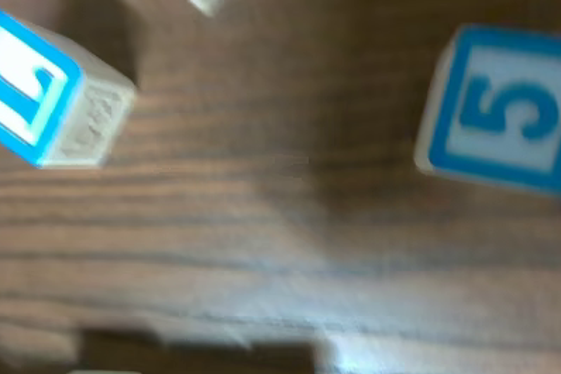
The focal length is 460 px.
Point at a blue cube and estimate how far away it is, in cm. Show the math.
Pixel: (518, 83)
Edge pixels: (500, 183), (525, 33)
Apparent span = sqrt((525 - 500)^2 + (183 - 33)^2) = 152 px
Physical span ≈ 3.1 cm
Distance = focal length * physical span / apparent span = 460 * 3.1 / 152 = 9.4 cm
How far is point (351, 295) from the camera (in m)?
0.14
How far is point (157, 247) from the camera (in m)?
0.15
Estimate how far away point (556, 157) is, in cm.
9.6
